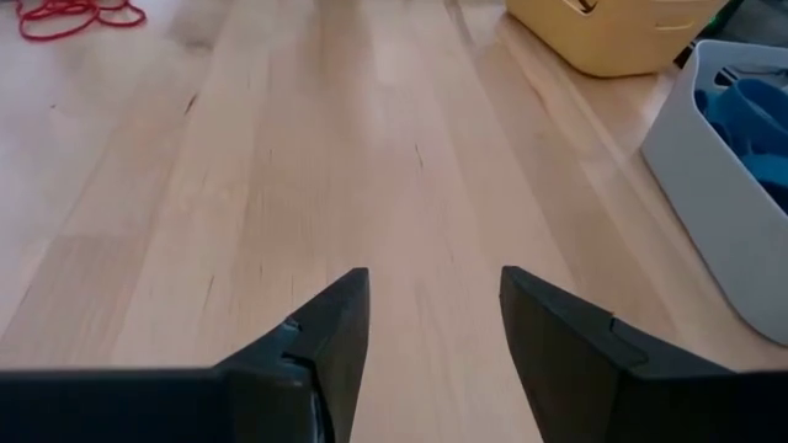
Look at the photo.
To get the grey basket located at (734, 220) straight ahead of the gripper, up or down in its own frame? down
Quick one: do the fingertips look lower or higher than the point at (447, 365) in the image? higher
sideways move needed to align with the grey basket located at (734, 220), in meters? right by 0.183
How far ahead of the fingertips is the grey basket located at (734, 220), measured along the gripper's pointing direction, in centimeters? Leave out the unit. 11.8
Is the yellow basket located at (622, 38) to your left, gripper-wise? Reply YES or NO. NO
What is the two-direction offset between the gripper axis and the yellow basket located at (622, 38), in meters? right by 0.192, up by 0.085
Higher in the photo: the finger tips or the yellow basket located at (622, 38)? the yellow basket located at (622, 38)
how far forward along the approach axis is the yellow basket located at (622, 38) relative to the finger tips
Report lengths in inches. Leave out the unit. 11.6
